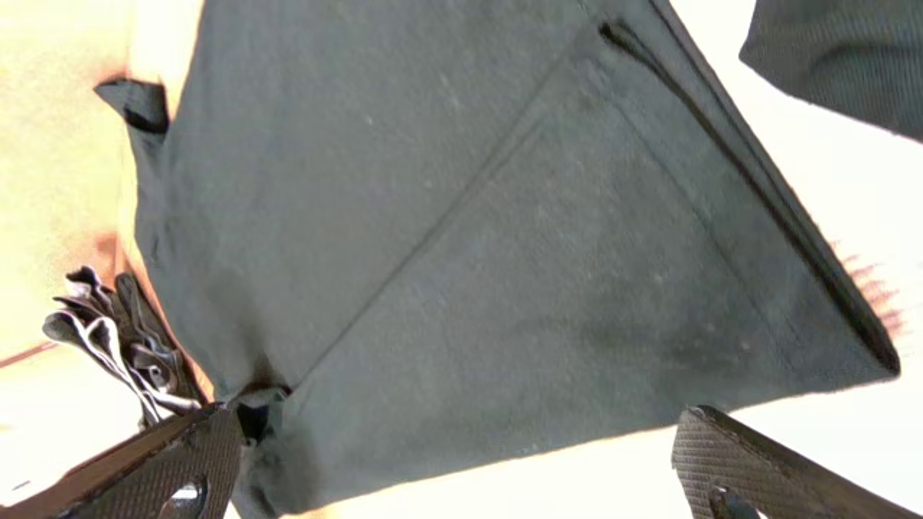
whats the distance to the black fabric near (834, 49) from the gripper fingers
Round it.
13 centimetres
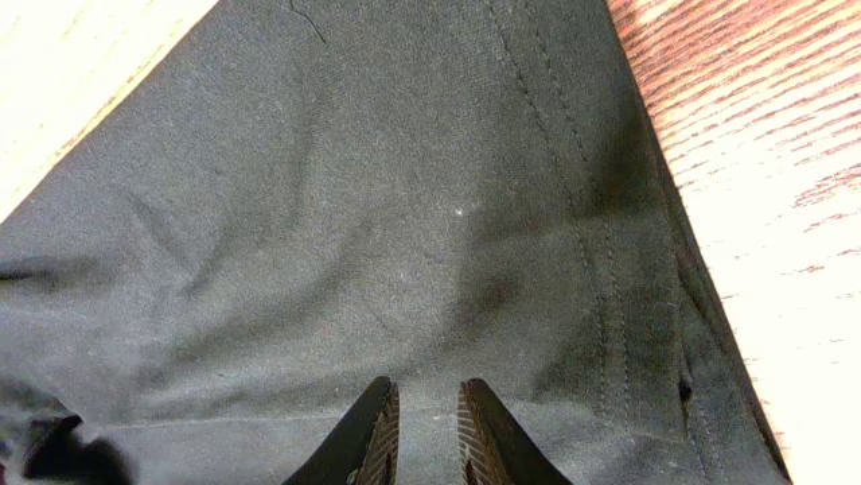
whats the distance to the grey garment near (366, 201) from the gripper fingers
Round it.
7 centimetres
